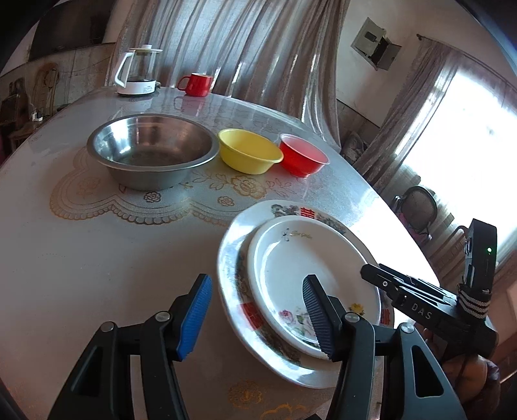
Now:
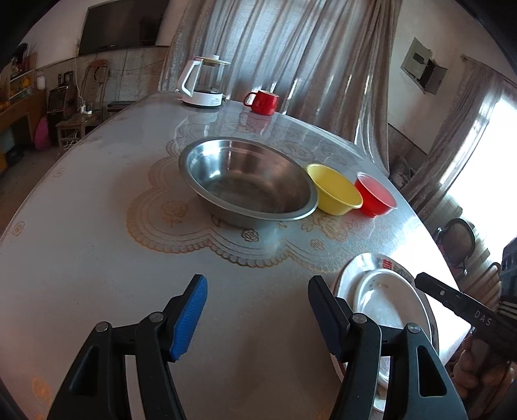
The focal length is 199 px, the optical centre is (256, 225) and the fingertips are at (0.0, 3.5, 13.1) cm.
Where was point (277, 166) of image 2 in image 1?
[182, 131]
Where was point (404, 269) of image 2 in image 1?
[332, 219]
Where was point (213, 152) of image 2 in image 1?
[122, 130]
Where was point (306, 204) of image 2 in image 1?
[204, 154]
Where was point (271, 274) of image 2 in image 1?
[167, 229]
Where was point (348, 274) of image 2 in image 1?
[244, 220]
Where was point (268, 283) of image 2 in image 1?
[161, 238]
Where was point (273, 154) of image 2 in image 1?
[178, 121]
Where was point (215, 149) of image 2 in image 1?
[123, 128]
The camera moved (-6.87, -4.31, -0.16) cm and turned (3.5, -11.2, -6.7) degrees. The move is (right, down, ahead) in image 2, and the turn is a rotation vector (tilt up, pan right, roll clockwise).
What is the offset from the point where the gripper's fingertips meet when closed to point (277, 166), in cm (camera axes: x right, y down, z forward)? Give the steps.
In image 1: (182, 131)
Lens distortion: too large to triangulate
Depth by eye ≈ 28.4 cm
Right of the camera ≈ 3.1 cm
Down from the camera ≈ -8.7 cm
Offset = (right, down, depth) − fingertips = (3.1, -8.7, 28.4) − (0.0, 3.5, 13.1) = (3.1, -12.2, 15.3) cm
Between the fingers? no
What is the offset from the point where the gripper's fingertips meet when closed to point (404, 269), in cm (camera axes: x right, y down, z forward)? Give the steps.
In image 1: (332, 219)
Lens distortion: too large to triangulate
Depth by eye ≈ 22.3 cm
Right of the camera ≈ 21.2 cm
Down from the camera ≈ 6.4 cm
Offset = (right, down, depth) − fingertips = (21.2, 6.4, 22.3) − (0.0, 3.5, 13.1) = (21.2, 2.9, 9.2) cm
Between the fingers? no
